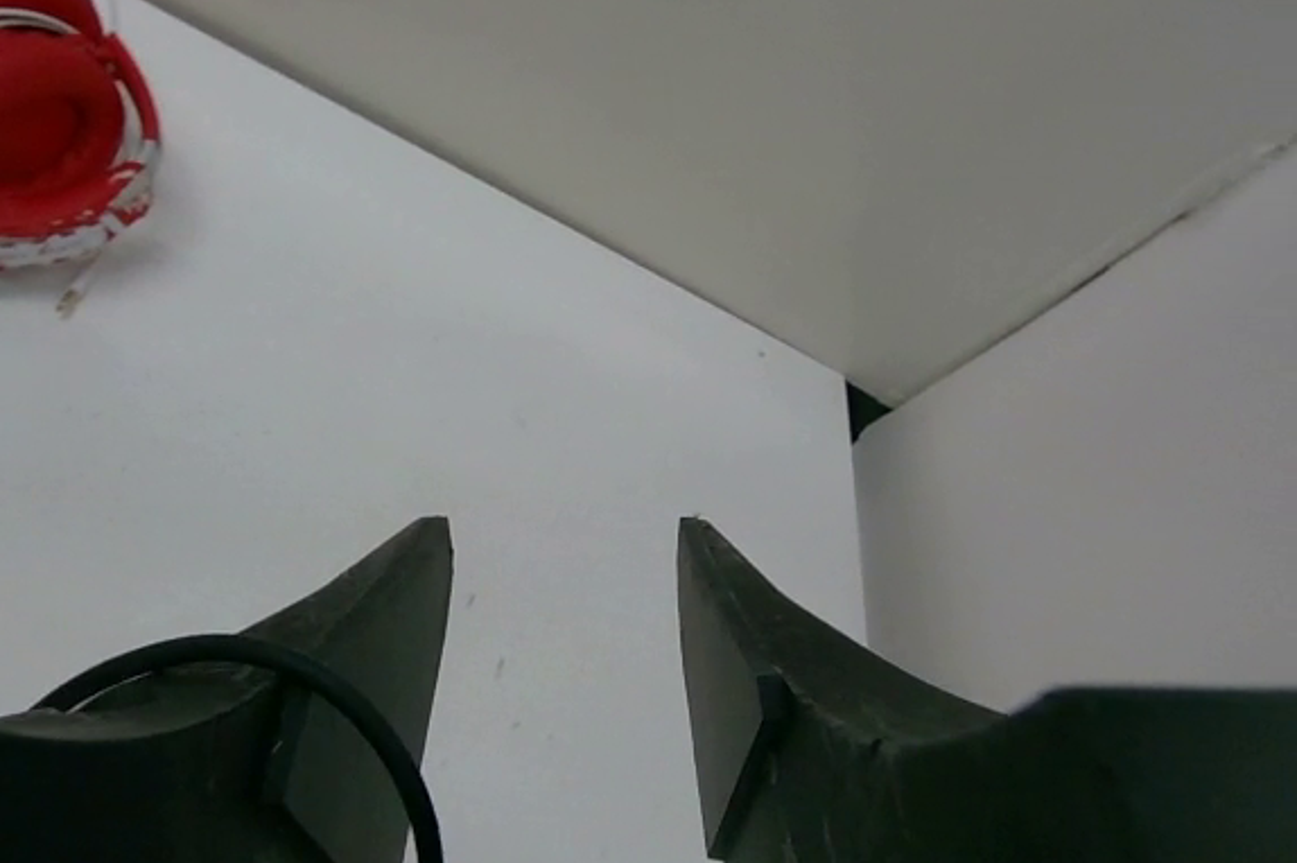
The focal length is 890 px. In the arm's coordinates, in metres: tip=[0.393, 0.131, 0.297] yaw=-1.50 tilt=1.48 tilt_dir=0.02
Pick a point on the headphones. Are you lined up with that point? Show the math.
Headphones: at (28, 147)
Where the gripper would land if it went straight down: (227, 815)
Gap right in the image ≈ -0.154 m
Gap up in the image ≈ 0.251 m
Image right, in the arm's axes = (cos(yaw), sin(yaw)) = (cos(-1.50), sin(-1.50)) = (0.071, -0.997)
Image up, in the arm's axes = (-sin(yaw), cos(yaw)) = (0.997, 0.071)
Move = gap right × image right + gap up × image up = -0.154 × (0.071, -0.997) + 0.251 × (0.997, 0.071) = (0.239, 0.171) m
Target = tip + move = (0.393, 0.131) + (0.239, 0.171) = (0.632, 0.302) m
Distance to move = √(0.239² + 0.171²) = 0.294 m
Lined up (within 0.02 m)? 0.294 ≥ 0.02, so no
